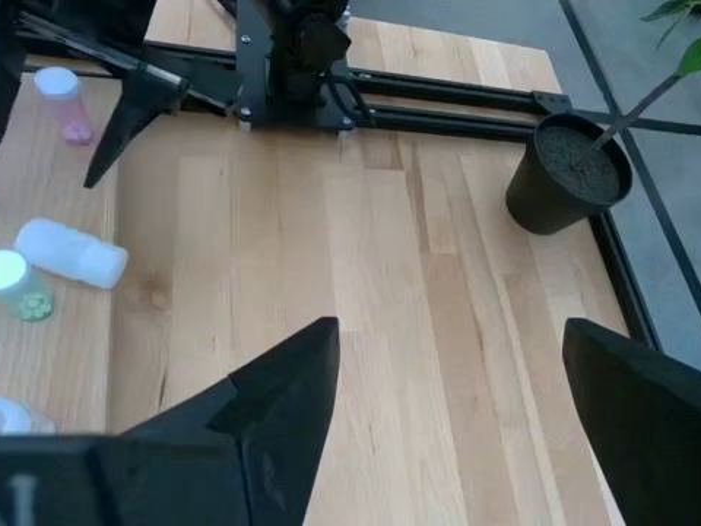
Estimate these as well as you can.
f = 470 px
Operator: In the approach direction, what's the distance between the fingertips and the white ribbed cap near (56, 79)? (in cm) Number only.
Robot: 27
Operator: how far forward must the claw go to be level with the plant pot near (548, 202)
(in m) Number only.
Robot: 0.40
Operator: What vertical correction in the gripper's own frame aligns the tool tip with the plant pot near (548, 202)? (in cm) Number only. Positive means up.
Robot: -6
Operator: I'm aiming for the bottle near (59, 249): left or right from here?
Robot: left
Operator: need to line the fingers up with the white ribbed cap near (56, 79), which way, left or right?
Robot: left
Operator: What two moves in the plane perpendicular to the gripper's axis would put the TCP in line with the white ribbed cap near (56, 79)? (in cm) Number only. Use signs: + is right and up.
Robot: [-28, 6]
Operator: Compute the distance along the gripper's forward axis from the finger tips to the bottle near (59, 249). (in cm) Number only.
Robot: 21
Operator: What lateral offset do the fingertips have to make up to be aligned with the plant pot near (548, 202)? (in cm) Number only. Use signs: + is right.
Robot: 14
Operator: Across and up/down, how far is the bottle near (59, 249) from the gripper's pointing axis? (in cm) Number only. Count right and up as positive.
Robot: [-26, -5]
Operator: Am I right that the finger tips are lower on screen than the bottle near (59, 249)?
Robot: yes
